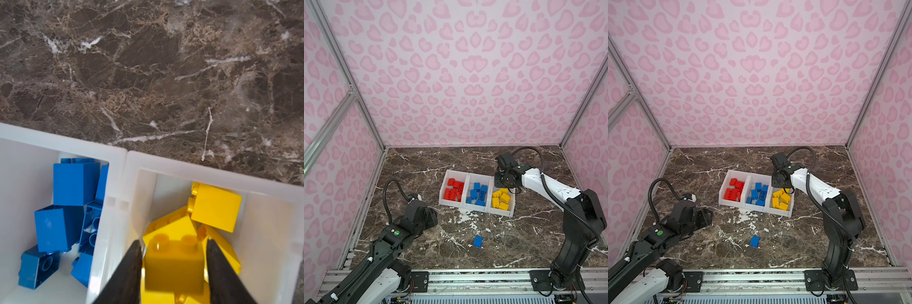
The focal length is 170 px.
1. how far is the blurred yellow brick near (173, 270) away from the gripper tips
1.2 centimeters
